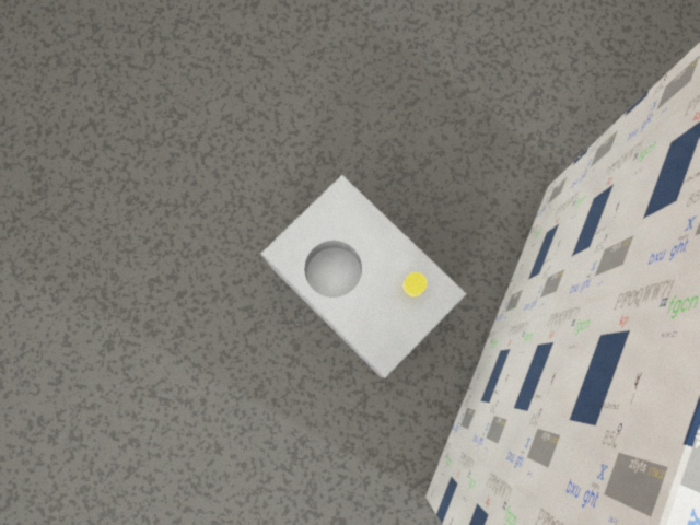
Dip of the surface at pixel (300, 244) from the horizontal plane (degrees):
0
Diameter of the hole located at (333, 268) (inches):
1
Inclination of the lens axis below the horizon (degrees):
80
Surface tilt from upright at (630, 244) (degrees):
0
